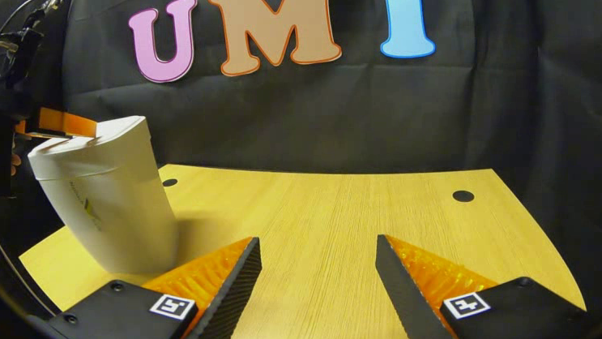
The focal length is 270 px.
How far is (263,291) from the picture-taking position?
363 millimetres

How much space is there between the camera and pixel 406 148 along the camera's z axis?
28.36 inches

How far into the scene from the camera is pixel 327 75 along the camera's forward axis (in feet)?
2.183

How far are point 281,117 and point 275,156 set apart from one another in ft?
0.456

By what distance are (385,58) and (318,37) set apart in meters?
0.187

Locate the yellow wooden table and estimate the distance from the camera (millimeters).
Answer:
(330, 219), 536 millimeters

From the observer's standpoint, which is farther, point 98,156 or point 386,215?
point 386,215

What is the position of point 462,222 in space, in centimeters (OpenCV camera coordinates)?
(31.9, 12.8, 45.4)

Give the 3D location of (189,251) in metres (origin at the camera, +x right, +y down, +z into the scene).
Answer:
(-0.212, 0.180, 0.458)

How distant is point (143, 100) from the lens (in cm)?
78.5

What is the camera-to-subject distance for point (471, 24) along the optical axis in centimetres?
51.4

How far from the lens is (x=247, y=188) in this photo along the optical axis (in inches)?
27.40

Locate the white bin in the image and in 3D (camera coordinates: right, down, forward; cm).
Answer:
(107,199), at (-27.5, 5.5, 30.2)

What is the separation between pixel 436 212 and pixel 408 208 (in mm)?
61

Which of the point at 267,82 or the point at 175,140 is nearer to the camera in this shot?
the point at 267,82

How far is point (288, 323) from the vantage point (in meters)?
0.302

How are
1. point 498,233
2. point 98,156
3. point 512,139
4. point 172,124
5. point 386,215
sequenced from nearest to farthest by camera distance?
point 98,156 → point 498,233 → point 386,215 → point 512,139 → point 172,124

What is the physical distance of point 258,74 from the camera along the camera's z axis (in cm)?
69.7

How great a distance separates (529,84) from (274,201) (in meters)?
0.841
